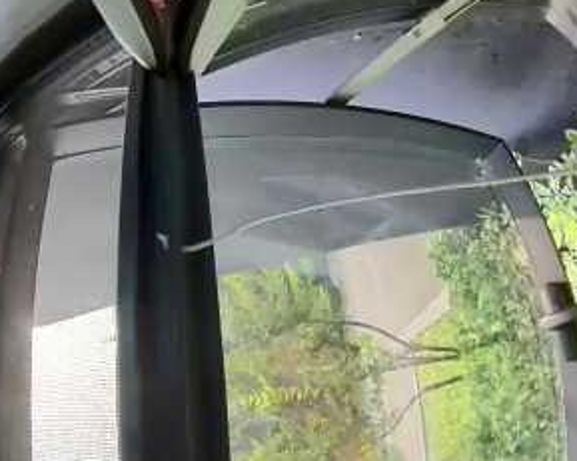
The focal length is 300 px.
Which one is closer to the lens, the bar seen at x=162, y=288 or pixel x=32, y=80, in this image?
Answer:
bar seen at x=162, y=288
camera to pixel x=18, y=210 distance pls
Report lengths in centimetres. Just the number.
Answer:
29.0
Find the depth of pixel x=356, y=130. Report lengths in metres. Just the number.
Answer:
0.507
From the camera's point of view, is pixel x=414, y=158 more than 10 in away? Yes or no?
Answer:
Yes.
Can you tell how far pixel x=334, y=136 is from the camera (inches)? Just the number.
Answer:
19.9
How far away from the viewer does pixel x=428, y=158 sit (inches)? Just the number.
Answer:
22.2
